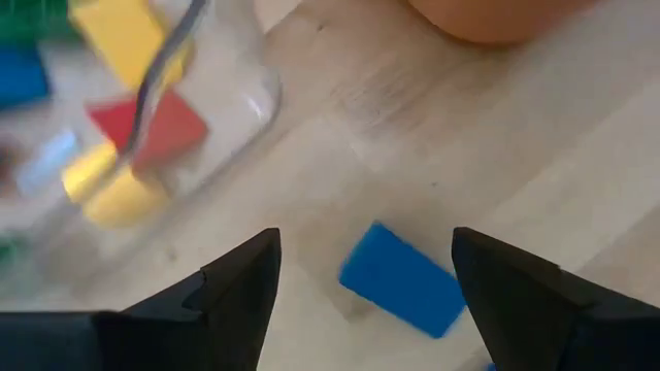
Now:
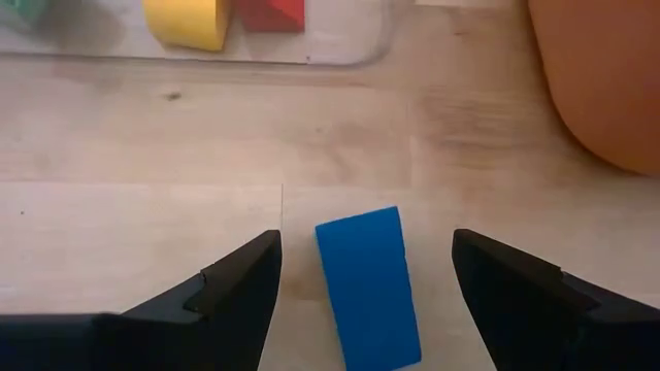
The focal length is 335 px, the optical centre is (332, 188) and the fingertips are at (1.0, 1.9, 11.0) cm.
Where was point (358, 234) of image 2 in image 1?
[370, 255]
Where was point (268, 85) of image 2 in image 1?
[223, 189]
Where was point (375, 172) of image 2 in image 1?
[347, 190]
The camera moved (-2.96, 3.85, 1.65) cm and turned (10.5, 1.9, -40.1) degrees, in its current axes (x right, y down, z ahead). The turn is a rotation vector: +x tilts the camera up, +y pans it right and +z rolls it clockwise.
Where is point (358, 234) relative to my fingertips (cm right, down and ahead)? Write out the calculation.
Match in image 1: (370, 255)
Lens distortion: small
Corrected for the turn = (370, 255) rotated by (-10.5, -1.9, 40.1) degrees = (285, 323)
Disparity in y = 323 - 234 = 89 px
Pixels from centre = 323 - 188 = 135 px
Depth = (focal length × move down - pixels from centre × move ahead) / disparity = (335 × 3.85 - 135 × 1.65) / 89 = (1289.75 - 222.75) / 89 = 1067 / 89 = 12.0 cm
Right of the camera = (x - centre x) × depth / focal length = (358 - 332) × 12.0 / 335 = 0.9 cm
Down from the camera = (y - centre y) × depth / focal length = (234 - 188) × 12.0 / 335 = 1.6 cm
Offset = (right, down, depth) - fingertips = (0.9, 1.6, 12.0) - (1.0, 1.9, 11.0) = (-0.1, -0.3, 1.0) cm
Would closing now pinch that exact spot? maybe
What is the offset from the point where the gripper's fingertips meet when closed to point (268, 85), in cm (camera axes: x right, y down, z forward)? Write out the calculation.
Match in image 1: (223, 189)
Lens distortion: small
Corrected for the turn = (223, 189) rotated by (-10.5, -1.9, 40.1) degrees = (216, 171)
Disparity in y = 171 - 85 = 86 px
Pixels from centre = 171 - 188 = -17 px
Depth = (focal length × move down - pixels from centre × move ahead) / disparity = (335 × 3.85 - (-17) × 1.65) / 86 = (1289.75 - (-28.05)) / 86 = 1317.8 / 86 = 15.3 cm
Right of the camera = (x - centre x) × depth / focal length = (268 - 332) × 15.3 / 335 = -2.9 cm
Down from the camera = (y - centre y) × depth / focal length = (85 - 188) × 15.3 / 335 = -4.7 cm
Offset = (right, down, depth) - fingertips = (-2.9, -4.7, 15.3) - (1.0, 1.9, 11.0) = (-3.9, -6.6, 4.3) cm
Would closing now pinch that exact spot? no
